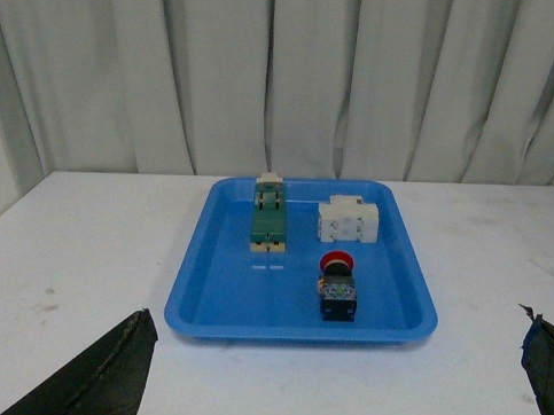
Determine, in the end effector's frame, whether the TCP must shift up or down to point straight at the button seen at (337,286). down
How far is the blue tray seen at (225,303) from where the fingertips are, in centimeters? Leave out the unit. 41
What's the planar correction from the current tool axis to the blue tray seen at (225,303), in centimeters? left 8, then down 26
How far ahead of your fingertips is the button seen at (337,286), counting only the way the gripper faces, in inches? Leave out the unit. 12
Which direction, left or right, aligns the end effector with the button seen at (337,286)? right
